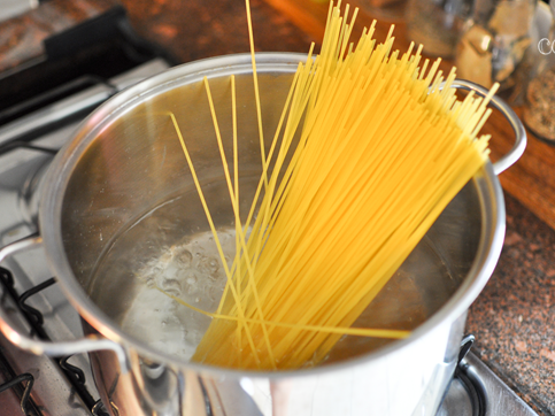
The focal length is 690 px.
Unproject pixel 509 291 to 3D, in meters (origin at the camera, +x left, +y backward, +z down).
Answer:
(-0.25, -0.73, 0.09)

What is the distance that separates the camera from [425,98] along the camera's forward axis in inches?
21.9

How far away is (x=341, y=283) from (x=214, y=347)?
0.12m

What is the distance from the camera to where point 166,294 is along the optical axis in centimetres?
64

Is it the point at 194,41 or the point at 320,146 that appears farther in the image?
the point at 194,41

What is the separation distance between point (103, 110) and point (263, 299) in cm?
21

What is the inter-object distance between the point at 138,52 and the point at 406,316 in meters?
0.59

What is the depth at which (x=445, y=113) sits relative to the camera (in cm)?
54

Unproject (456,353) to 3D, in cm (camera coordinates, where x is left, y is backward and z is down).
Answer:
(-14, -53, 11)

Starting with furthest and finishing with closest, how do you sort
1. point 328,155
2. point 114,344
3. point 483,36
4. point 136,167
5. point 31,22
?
point 31,22
point 483,36
point 136,167
point 328,155
point 114,344

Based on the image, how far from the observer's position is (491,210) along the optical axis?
0.50 meters

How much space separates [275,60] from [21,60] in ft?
1.68

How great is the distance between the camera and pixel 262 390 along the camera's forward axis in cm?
42

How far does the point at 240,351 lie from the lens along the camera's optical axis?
0.55m

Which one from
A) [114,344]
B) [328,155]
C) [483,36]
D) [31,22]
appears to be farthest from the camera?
[31,22]

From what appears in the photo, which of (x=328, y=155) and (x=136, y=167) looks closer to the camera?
(x=328, y=155)

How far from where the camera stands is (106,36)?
987 mm

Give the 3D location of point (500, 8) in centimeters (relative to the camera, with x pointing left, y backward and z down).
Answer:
(-26, -82, -24)

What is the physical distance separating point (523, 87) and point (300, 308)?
1.60ft

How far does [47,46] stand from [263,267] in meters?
0.57

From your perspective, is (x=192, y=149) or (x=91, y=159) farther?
(x=192, y=149)

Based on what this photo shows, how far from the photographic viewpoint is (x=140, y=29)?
1.04m

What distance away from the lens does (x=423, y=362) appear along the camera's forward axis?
46cm
